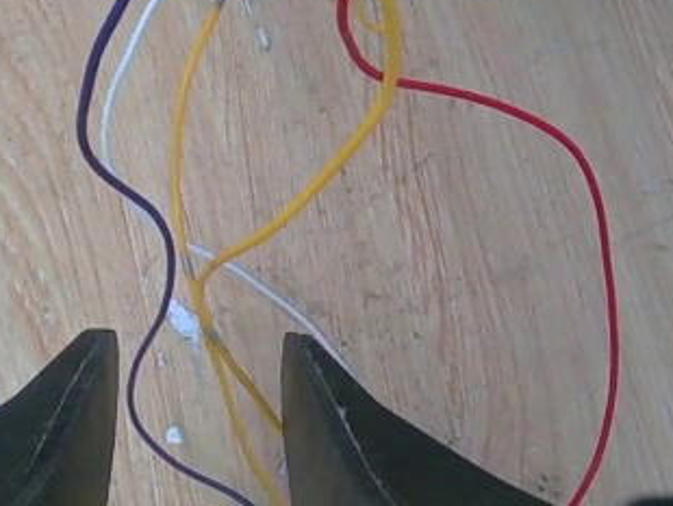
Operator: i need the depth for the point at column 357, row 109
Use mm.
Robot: roughly 307 mm
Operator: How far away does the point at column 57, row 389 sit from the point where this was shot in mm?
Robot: roughly 108 mm
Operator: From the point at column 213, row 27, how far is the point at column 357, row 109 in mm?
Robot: roughly 58 mm
